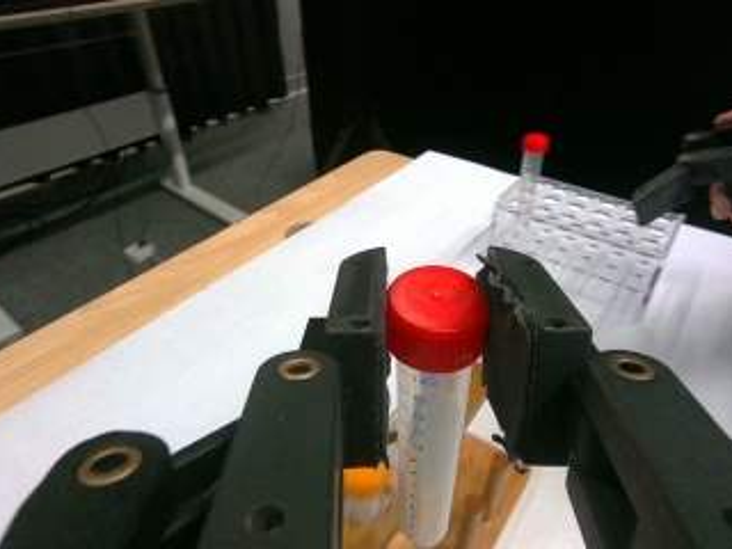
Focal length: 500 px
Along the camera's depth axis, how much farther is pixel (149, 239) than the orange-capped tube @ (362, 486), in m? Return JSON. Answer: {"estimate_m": 1.50}
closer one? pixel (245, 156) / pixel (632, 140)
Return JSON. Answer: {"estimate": "pixel (632, 140)"}
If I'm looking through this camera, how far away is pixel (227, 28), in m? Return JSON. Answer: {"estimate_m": 2.30}
